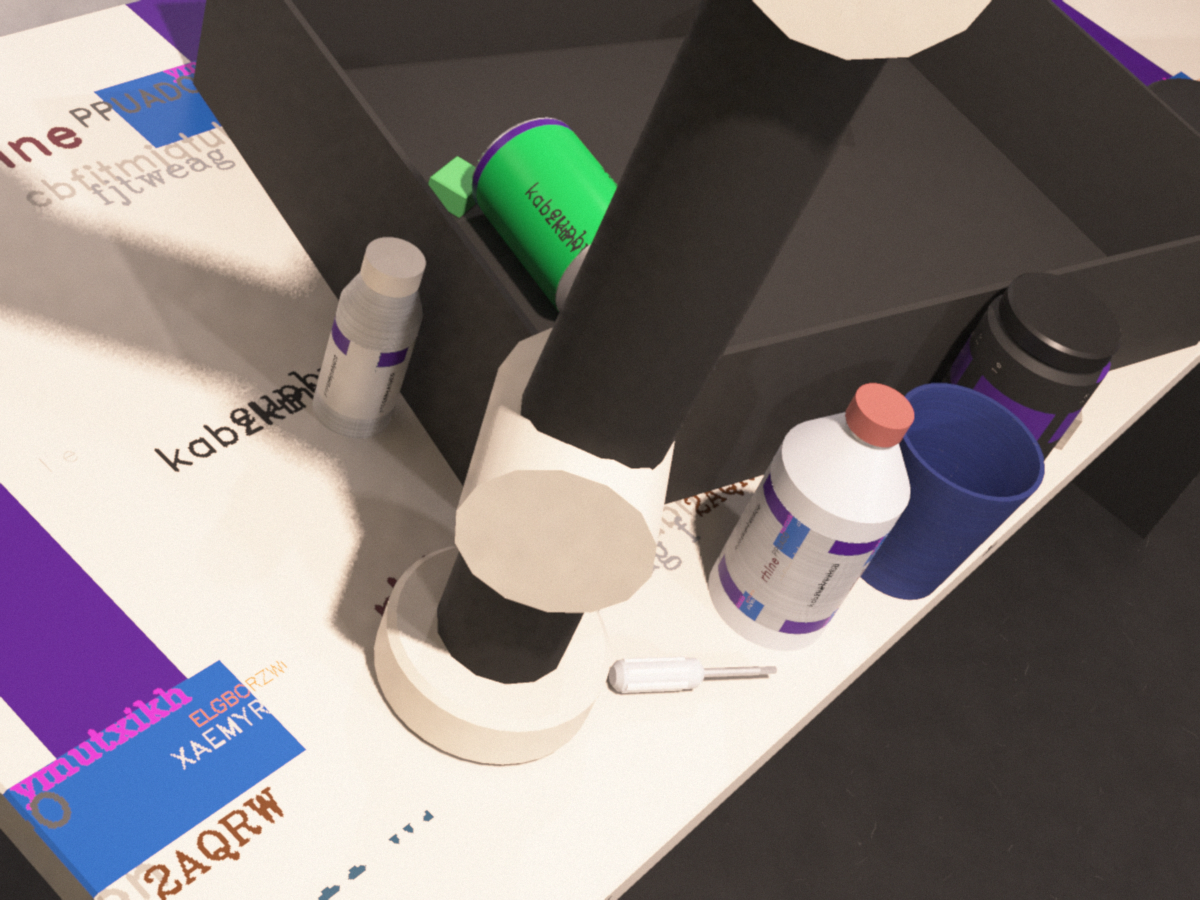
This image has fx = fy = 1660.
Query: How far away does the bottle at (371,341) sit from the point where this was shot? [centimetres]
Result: 83.4 centimetres.
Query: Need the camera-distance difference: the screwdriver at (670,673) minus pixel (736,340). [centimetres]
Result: -21.6 centimetres.
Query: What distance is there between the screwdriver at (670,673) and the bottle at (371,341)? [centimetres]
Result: 22.3 centimetres.
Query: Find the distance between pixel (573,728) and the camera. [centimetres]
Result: 77.6 centimetres.
